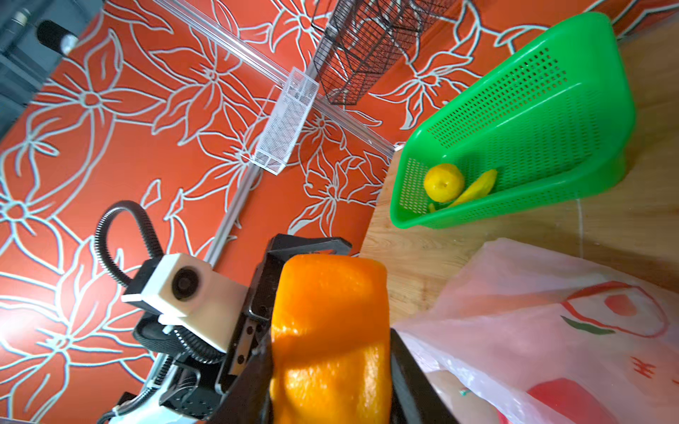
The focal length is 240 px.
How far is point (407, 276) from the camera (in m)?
0.555
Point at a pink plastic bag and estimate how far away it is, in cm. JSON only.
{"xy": [550, 331], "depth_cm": 20.6}
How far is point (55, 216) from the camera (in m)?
0.569
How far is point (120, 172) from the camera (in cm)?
62.2
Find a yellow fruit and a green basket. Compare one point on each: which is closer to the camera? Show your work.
Yellow fruit: pixel (444, 178), depth ≈ 47.8 cm
Green basket: pixel (541, 122), depth ≈ 41.3 cm
Comparison: 41.3 < 47.8
Closer to the camera: green basket
